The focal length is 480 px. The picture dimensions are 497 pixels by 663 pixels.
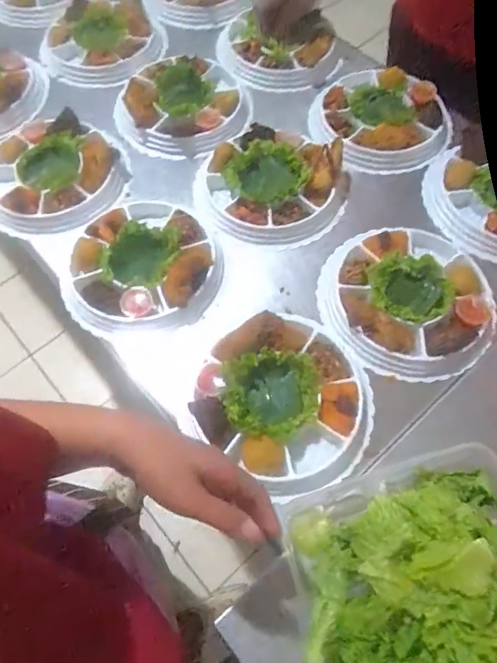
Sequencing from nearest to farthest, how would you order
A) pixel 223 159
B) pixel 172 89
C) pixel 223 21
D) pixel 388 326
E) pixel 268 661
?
pixel 268 661
pixel 388 326
pixel 223 159
pixel 172 89
pixel 223 21

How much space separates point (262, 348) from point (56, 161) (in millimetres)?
442

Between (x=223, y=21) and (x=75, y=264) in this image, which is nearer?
(x=75, y=264)

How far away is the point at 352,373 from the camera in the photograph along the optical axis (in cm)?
56.9

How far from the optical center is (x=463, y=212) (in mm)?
705

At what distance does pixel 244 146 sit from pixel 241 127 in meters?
0.073

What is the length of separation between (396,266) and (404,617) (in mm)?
404

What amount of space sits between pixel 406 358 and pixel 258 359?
18.0cm

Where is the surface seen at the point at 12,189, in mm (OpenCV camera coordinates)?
(-353, -212, 715)

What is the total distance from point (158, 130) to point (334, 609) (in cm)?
69.3

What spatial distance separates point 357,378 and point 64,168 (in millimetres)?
521

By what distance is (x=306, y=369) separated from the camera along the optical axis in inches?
22.40

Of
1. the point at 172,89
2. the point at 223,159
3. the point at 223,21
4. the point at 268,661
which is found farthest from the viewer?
the point at 223,21

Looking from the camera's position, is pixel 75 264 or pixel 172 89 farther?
pixel 172 89

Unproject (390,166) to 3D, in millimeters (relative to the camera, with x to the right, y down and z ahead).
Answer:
(221, -257, 744)

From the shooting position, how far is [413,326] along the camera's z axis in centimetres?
59.2

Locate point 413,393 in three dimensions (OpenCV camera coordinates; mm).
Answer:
(260, 98, 752)

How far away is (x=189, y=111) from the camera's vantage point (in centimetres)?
76.9

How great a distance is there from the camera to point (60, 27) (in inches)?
34.72

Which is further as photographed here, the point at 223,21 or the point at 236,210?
the point at 223,21

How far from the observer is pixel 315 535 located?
48.3cm

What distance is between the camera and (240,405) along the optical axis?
53.9 cm

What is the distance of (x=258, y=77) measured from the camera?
82.7 centimetres
